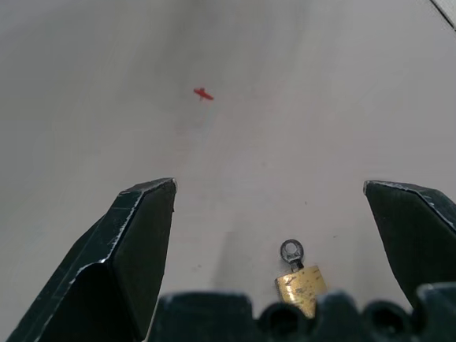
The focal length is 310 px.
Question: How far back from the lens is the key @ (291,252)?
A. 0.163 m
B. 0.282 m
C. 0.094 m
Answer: A.

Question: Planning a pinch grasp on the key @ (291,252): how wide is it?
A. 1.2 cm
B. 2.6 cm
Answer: A.

